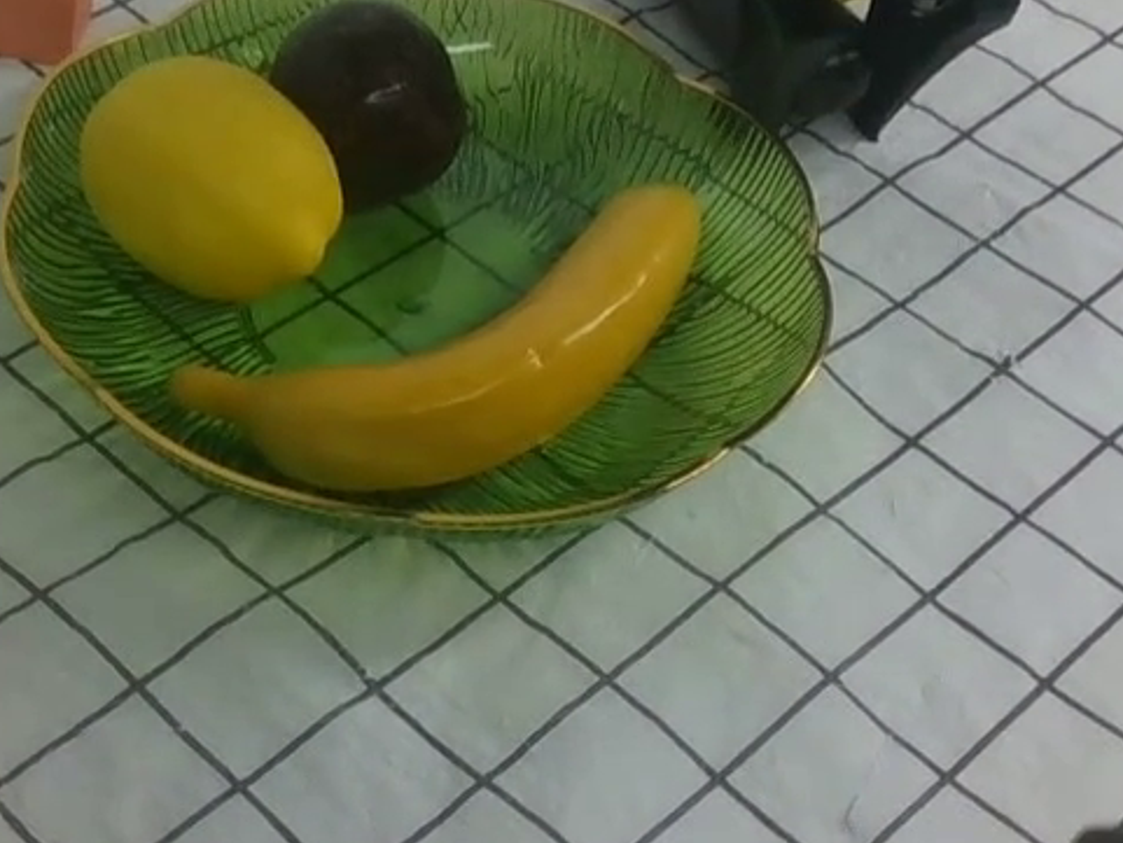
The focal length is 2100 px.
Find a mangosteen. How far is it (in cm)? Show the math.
Position in the image: (360, 66)
Endpoints: (326, 8), (429, 186)
Span in pixels = √((429 - 326)² + (186 - 8)²) = 206 px
Real span ≈ 6.4 cm
Distance = focal length × real span / span in pixels = 2100 × 6.4 / 206 = 65.2 cm
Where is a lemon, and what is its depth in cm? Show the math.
Position in the image: (215, 194)
Endpoints: (116, 84), (307, 276)
Span in pixels = √((307 - 116)² + (276 - 84)²) = 271 px
Real span ≈ 8.0 cm
Distance = focal length × real span / span in pixels = 2100 × 8.0 / 271 = 62.0 cm
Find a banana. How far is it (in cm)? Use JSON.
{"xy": [412, 423], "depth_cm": 58.1}
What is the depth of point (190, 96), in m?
0.62
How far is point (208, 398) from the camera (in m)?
0.59
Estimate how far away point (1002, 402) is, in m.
0.68
